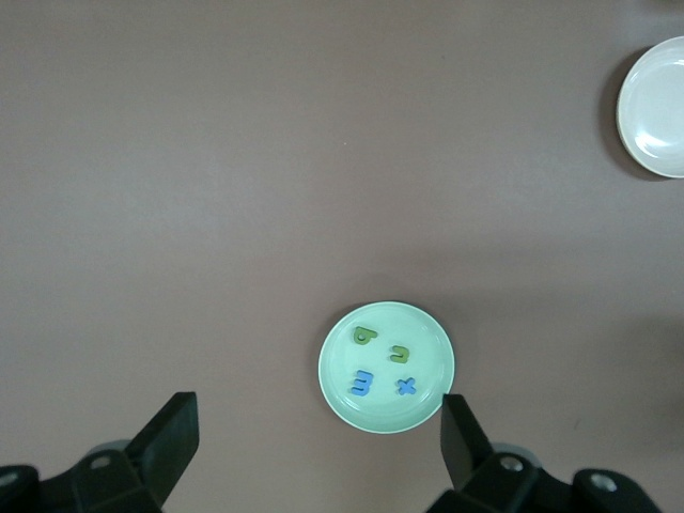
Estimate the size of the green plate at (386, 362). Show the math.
Physical size ≈ 20.1 cm
Opposite edges: (338, 415), (434, 319)
Size in the image = √((434 − 338)² + (415 − 319)²) = 136 px
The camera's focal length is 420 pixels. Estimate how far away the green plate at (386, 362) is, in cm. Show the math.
Depth = focal length × physical size ÷ size in the image = 420 × 20.1 ÷ 136 = 62.1 cm
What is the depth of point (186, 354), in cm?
61.5
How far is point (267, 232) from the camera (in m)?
0.60
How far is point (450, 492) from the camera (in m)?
0.09
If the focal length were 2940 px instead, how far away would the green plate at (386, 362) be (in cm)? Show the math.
Depth = focal length × physical size ÷ size in the image = 2940 × 20.1 ÷ 136 = 434.5 cm
